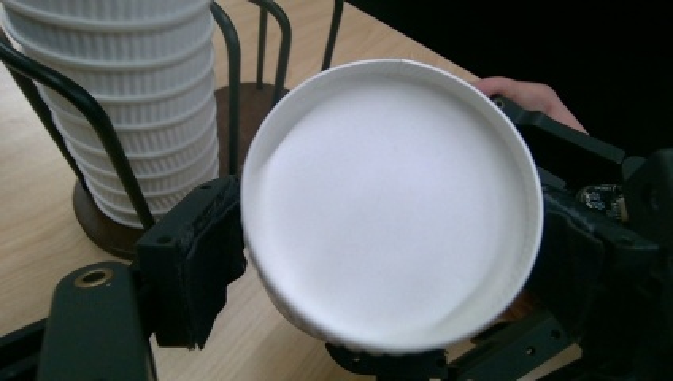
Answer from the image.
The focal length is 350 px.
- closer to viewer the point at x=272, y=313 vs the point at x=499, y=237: point at x=499, y=237
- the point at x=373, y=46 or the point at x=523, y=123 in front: point at x=523, y=123
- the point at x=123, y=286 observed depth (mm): 61
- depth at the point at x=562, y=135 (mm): 137
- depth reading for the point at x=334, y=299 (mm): 75
